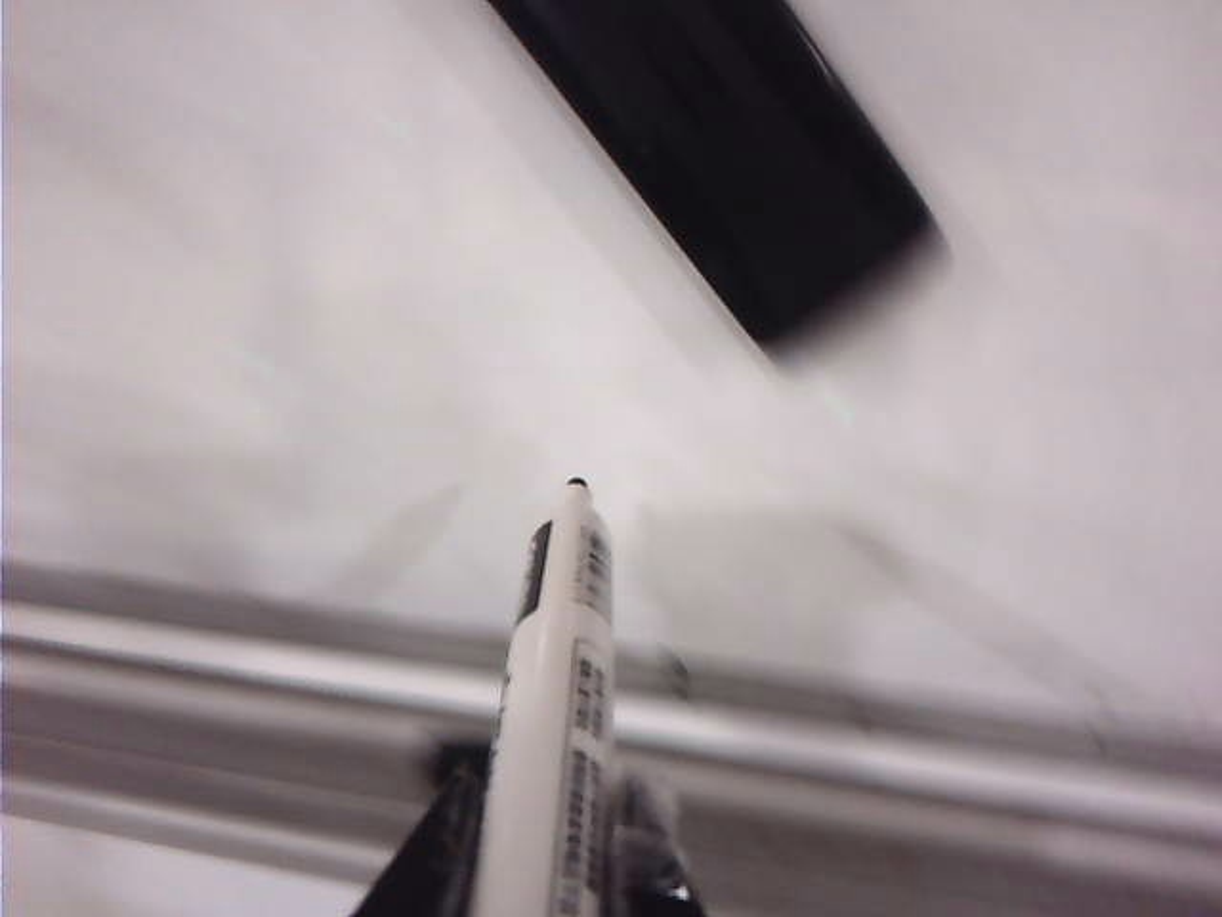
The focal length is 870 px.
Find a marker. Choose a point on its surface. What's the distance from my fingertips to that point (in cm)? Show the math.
Where the fingertips would meet: pixel (540, 793), depth ≈ 9.6 cm
Marker: pixel (541, 860), depth ≈ 8.2 cm
Forward = object depth − fingertip depth = 8.2 − 9.6 = -1.4 cm
Right of the fingertips ≈ 0.1 cm
Down from the fingertips ≈ 0.1 cm
Straight-line distance = √(forward² + right² + down²) = √((-1.4)² + 0.1² + 0.1²) = 1.4 cm
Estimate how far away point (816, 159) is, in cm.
19.3
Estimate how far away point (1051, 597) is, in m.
0.258
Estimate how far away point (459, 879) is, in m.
0.081
